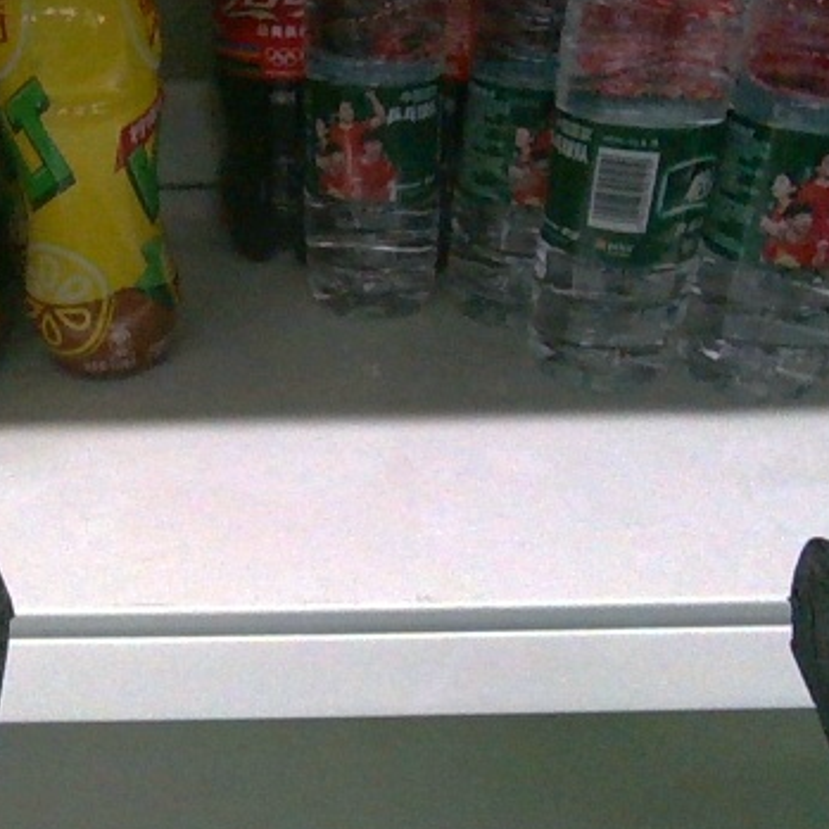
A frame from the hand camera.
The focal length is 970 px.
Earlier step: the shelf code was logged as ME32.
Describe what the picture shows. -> Two black gripper tips face a white shelf holding a yellow drink bottle, dark cola and several clear water bottles with green labels.
How far to the side of the end effector does the cola bottle seen at 260,58 lie? Answer in millimetres. Count right as positive. -> -31
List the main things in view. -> Yellow drink bottle, dark cola bottle, clear water bottles, white shelf, black gripper tips
I'd like the distance from the camera to the cola bottle seen at 260,58. Answer in millimetres. -> 467
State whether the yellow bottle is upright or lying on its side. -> Upright
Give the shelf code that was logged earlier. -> ME32
